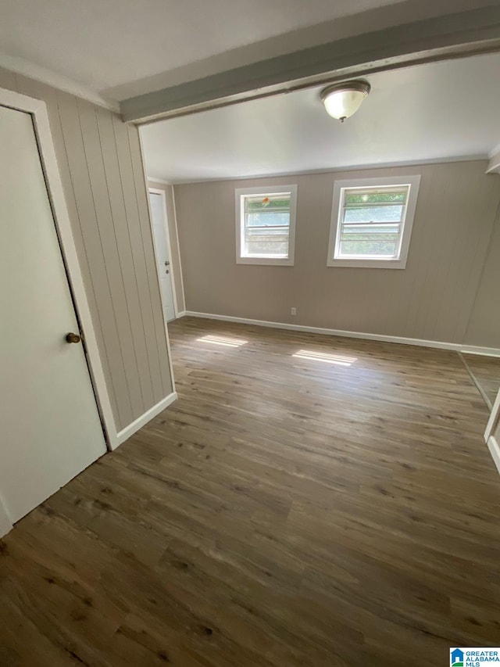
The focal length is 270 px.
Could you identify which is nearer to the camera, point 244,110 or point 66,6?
point 66,6

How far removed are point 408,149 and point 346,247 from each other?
1.33 metres

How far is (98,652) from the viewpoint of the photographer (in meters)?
1.04

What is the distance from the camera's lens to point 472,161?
308 cm

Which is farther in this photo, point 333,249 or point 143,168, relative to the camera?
point 333,249

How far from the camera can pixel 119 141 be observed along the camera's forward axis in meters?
1.78

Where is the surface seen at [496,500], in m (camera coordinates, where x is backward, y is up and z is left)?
(-1.61, -1.01, -1.49)

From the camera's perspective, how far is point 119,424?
2078 mm

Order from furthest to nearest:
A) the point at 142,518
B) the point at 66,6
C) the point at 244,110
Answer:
the point at 244,110 → the point at 142,518 → the point at 66,6

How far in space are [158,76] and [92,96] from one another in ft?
1.49

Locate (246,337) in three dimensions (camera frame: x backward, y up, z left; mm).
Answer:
(-4273, -62, 56)

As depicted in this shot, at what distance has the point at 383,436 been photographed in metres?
2.14

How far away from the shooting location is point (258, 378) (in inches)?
120

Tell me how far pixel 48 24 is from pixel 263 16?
2.75 ft

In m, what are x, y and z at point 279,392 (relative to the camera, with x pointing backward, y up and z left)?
(-2.77, -0.61, -0.30)

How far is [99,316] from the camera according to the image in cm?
181

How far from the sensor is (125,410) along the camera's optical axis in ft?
6.94

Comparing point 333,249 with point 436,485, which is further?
point 333,249

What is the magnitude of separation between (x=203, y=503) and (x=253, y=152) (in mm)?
3240

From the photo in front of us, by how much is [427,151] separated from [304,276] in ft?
6.62

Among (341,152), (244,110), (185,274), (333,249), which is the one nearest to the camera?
(244,110)

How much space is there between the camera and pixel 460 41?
41.2 inches

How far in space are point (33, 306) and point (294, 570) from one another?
191 centimetres
